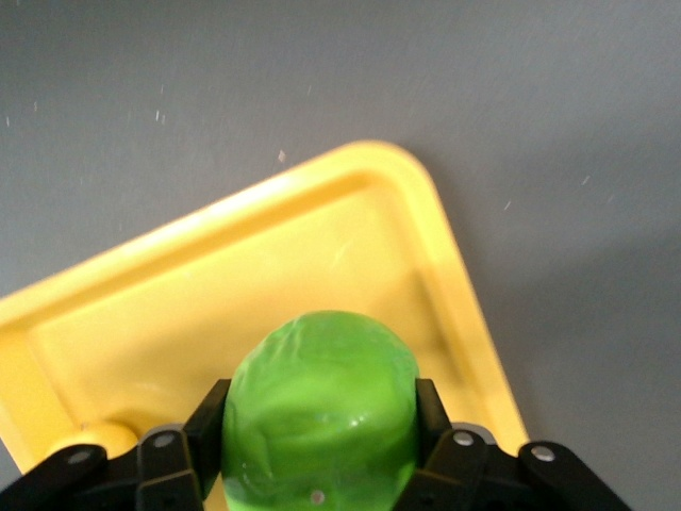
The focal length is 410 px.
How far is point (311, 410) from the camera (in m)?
0.126
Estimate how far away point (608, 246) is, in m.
0.230
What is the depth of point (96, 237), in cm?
26.7
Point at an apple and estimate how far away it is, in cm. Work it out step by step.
Position in the image: (319, 409)
Edge pixels: (223, 410), (417, 410)
Apparent span = 417 - 223 = 194 px
Real span ≈ 6.4 cm
Depth = focal length · real span / apparent span = 410 · 6.4 / 194 = 13.5 cm
